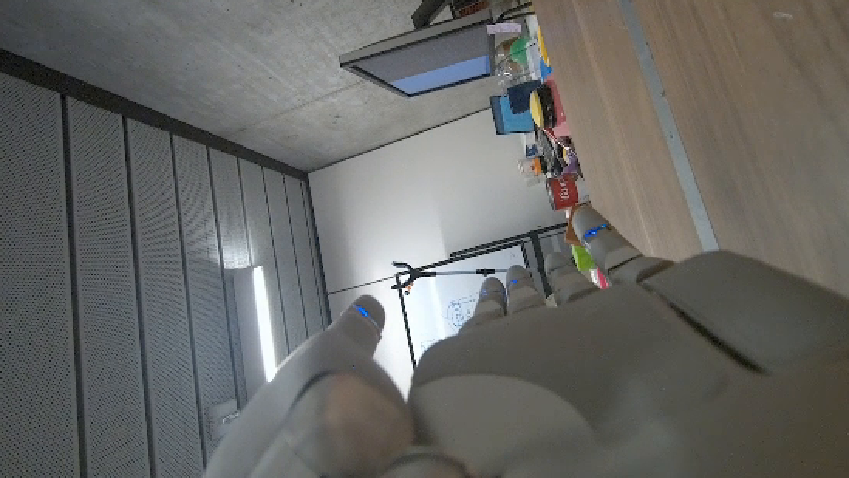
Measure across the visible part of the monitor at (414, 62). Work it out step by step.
Actual span ≈ 35.1 cm
Edge pixels: (363, 77), (492, 42)
Span in pixels = √((492 - 363)² + (77 - 42)²) = 134 px
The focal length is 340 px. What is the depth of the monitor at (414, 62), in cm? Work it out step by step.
Distance = focal length · actual span / span in pixels = 340 · 35.1 / 134 = 89.1 cm
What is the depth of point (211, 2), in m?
1.159
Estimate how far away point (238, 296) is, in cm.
180.9
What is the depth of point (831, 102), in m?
0.116
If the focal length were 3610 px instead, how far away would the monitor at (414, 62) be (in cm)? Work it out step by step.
Distance = focal length · actual span / span in pixels = 3610 · 35.1 / 134 = 945.6 cm
